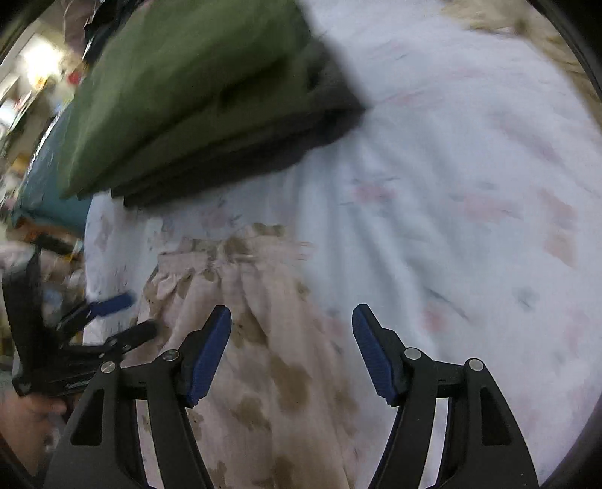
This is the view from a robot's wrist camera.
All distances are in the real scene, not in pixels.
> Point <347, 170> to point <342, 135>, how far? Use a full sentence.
Going straight from point <347, 170> to point <342, 135> covers 39 mm.
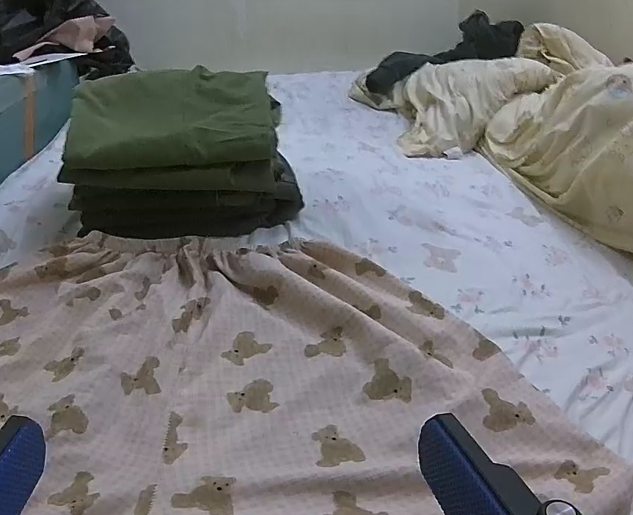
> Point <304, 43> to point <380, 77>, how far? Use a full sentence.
Going straight from point <304, 43> to point <380, 77> covers 521 mm.
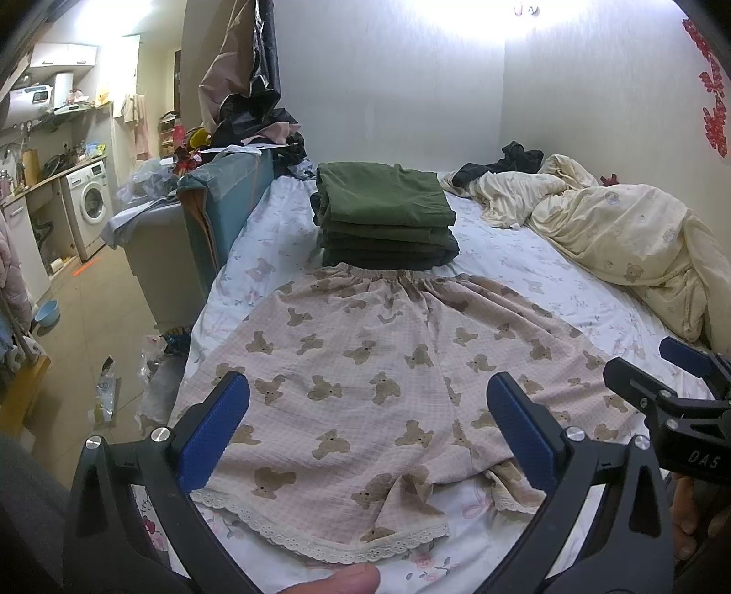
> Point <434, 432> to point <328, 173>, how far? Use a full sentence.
Going straight from point <434, 432> to point <328, 173> covers 513 mm.
